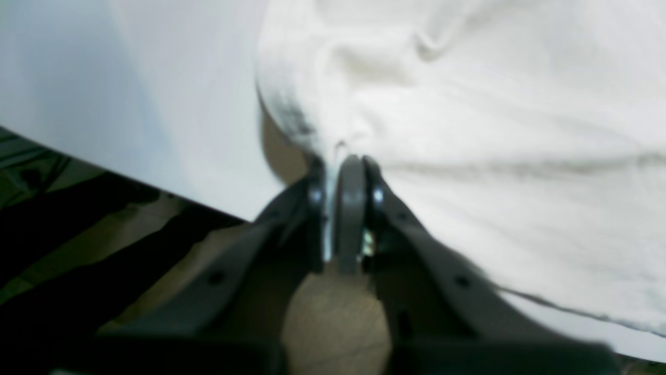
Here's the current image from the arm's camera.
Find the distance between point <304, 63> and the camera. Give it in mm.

About 116 mm.

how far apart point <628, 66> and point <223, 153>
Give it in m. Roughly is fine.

About 0.20 m.

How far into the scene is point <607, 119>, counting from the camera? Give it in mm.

About 133 mm.

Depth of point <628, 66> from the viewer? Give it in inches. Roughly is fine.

About 5 in.

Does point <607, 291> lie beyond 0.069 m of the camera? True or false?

True.

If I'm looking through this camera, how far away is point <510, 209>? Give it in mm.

About 153 mm.

